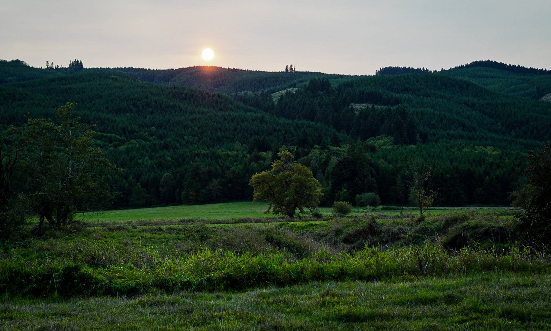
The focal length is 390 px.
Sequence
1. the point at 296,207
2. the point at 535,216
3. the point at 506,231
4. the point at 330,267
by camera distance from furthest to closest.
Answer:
1. the point at 296,207
2. the point at 506,231
3. the point at 535,216
4. the point at 330,267

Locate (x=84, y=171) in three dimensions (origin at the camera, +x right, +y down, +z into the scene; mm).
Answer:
(-18329, 543, 37688)

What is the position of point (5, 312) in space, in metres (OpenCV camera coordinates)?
(-5.86, 3.18, 8.52)

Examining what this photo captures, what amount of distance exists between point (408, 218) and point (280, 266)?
94.3ft

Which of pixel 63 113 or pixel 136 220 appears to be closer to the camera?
pixel 63 113

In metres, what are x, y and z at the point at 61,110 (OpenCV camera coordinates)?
(-20.34, -5.25, 37.25)

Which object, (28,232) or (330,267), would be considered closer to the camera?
(330,267)

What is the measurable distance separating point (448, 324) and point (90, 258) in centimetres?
1085

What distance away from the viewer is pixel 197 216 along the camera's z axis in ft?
224

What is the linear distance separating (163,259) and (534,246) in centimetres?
1455

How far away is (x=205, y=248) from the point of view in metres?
14.9

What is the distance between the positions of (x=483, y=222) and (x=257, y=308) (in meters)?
21.6

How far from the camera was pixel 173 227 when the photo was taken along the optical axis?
39875 mm

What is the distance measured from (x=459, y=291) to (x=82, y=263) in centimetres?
1082

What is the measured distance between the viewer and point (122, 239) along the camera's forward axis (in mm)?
29422

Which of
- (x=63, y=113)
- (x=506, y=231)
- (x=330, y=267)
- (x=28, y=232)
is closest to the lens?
(x=330, y=267)

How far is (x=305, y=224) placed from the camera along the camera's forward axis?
40000 millimetres

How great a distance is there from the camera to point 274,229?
977 inches

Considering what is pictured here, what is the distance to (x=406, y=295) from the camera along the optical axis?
326 inches

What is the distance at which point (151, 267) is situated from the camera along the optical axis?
39.0ft

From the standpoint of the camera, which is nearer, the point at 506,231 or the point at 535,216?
the point at 535,216

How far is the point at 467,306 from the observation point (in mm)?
7395

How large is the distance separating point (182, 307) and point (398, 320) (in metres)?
4.35
